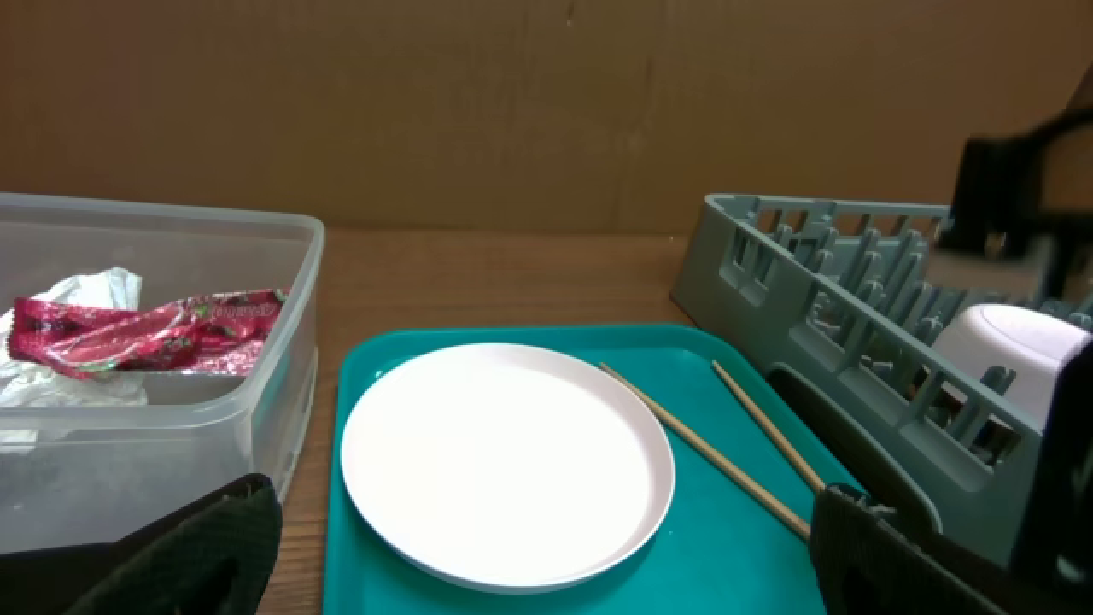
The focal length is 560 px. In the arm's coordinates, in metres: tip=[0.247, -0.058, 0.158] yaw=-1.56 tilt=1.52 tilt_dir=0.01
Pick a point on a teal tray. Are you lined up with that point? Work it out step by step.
Teal tray: pixel (723, 561)
Going straight down, the gripper lands: below the image
Gap right in the image ~ 0.120 m
Gap up in the image ~ 0.124 m
Image right, in the arm's axes = (cos(yaw), sin(yaw)) = (cos(-1.56), sin(-1.56)) = (0.011, -1.000)
Image up, in the arm's axes = (-sin(yaw), cos(yaw)) = (1.000, 0.011)
Move = gap right * image right + gap up * image up = 0.120 * (0.011, -1.000) + 0.124 * (1.000, 0.011) = (0.125, -0.119) m
New position = tip + move = (0.247, -0.058) + (0.125, -0.119) = (0.372, -0.177) m
Distance to move = sqrt(0.125**2 + (-0.119)**2) = 0.173 m
Lined up (within 0.02 m)? 0.173 >= 0.02, so no
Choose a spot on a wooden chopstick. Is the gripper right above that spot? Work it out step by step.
Wooden chopstick: pixel (701, 445)
Going straight down, the gripper lands: below the image
Gap right in the image ~ 0.126 m
Gap up in the image ~ 0.206 m
Image right, in the arm's axes = (cos(yaw), sin(yaw)) = (cos(-1.56), sin(-1.56)) = (0.011, -1.000)
Image up, in the arm's axes = (-sin(yaw), cos(yaw)) = (1.000, 0.011)
Move = gap right * image right + gap up * image up = 0.126 * (0.011, -1.000) + 0.206 * (1.000, 0.011) = (0.207, -0.124) m
New position = tip + move = (0.247, -0.058) + (0.207, -0.124) = (0.454, -0.182) m
Distance to move = sqrt(0.207**2 + (-0.124)**2) = 0.241 m
Lined up (within 0.02 m)? 0.241 >= 0.02, so no
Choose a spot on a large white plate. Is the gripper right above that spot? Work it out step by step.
Large white plate: pixel (509, 467)
Going straight down, the gripper lands: below the image
Gap right in the image ~ 0.004 m
Gap up in the image ~ 0.169 m
Image right, in the arm's axes = (cos(yaw), sin(yaw)) = (cos(-1.56), sin(-1.56)) = (0.011, -1.000)
Image up, in the arm's axes = (-sin(yaw), cos(yaw)) = (1.000, 0.011)
Move = gap right * image right + gap up * image up = 0.004 * (0.011, -1.000) + 0.169 * (1.000, 0.011) = (0.169, -0.002) m
New position = tip + move = (0.247, -0.058) + (0.169, -0.002) = (0.416, -0.060) m
Distance to move = sqrt(0.169**2 + (-0.002)**2) = 0.169 m
Lined up (within 0.02 m)? 0.169 >= 0.02, so no
